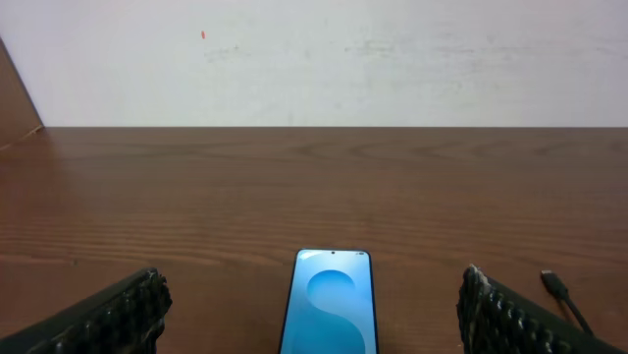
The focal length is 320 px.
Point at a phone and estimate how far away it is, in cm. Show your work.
Location: (330, 320)
Edges: (287, 301), (374, 301)
Span in the image = 374 − 287 = 87 px
Physical span ≈ 7.3 cm
Distance from the camera = focal length × physical span / span in the image = 320 × 7.3 / 87 = 26.9 cm
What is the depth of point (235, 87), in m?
0.58
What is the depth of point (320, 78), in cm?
57.0
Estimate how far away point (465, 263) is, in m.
0.32
